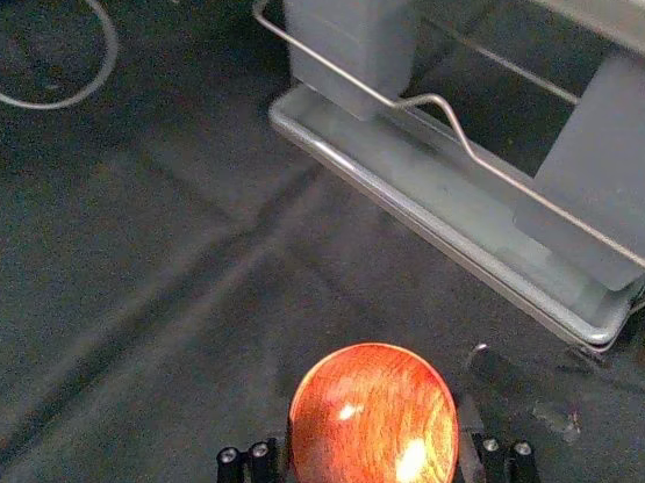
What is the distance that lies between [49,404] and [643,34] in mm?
287

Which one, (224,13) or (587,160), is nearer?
(587,160)

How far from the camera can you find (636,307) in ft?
0.743

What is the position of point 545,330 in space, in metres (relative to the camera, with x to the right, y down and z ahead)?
(0.120, 0.048, 0.239)

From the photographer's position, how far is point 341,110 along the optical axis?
0.304 meters

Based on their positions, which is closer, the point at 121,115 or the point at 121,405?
the point at 121,405

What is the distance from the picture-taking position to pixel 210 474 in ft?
0.714

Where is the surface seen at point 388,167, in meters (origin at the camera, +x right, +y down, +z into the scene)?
(0.041, -0.046, 0.283)

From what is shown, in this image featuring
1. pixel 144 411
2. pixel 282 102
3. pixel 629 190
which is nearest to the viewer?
pixel 629 190

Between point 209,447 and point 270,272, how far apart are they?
0.313 ft

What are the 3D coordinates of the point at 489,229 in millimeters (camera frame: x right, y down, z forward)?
(96, -7, 258)

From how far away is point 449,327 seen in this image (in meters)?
0.244

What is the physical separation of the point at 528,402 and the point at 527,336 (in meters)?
0.034

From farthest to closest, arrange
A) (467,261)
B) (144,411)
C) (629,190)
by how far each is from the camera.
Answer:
(467,261), (144,411), (629,190)

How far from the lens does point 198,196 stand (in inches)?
11.29

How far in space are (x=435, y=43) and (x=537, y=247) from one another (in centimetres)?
18.7

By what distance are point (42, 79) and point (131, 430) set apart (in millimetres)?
259

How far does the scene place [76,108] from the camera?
32.1 cm

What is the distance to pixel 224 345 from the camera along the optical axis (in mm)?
246

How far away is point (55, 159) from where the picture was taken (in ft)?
0.995

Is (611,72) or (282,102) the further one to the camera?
(282,102)

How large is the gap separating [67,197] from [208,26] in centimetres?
17.1

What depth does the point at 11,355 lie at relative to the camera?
24.7 cm
